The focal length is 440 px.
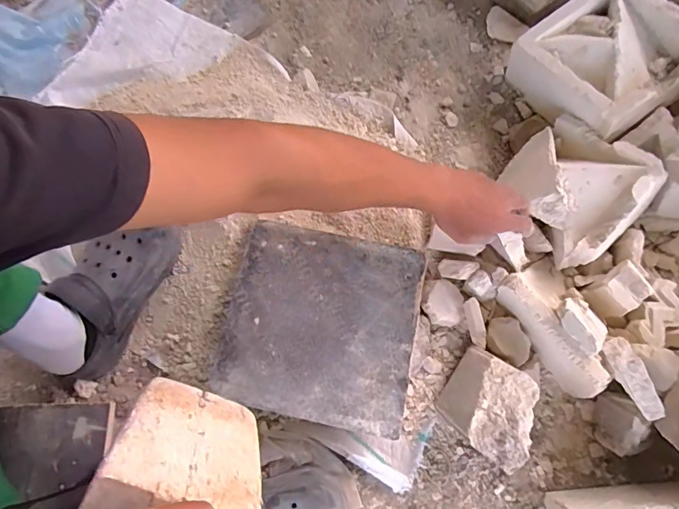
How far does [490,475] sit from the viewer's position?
584 millimetres

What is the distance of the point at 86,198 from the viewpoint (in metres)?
0.227

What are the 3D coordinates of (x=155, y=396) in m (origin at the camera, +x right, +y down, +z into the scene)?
(-0.148, 0.114, 0.352)

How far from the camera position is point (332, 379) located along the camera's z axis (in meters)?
0.552

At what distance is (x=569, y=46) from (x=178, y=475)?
2.421ft

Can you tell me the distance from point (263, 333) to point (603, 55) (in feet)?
2.025

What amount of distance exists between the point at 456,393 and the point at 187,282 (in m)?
0.399

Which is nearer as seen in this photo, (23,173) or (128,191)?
(23,173)

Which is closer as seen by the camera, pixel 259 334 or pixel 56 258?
pixel 259 334

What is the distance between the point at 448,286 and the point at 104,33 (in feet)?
2.352

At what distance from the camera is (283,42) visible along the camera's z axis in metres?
0.796

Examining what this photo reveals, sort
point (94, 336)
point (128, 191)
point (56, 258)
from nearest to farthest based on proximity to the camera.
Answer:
1. point (128, 191)
2. point (94, 336)
3. point (56, 258)

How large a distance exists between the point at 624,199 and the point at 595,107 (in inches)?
5.52

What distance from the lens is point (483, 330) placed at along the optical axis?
59.3 cm

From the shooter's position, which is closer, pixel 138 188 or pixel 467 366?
pixel 138 188

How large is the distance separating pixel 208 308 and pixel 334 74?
45.7cm

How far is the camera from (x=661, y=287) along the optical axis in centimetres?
59.4

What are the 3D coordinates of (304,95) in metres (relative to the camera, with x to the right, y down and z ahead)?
(-0.058, -0.262, 0.724)

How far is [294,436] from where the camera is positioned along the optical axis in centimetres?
58.1

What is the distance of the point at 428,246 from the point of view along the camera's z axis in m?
0.628

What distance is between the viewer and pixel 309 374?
554mm

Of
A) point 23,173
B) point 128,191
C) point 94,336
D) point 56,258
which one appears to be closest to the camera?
point 23,173

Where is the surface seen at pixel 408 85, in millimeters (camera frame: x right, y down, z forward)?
(116, -284, 739)
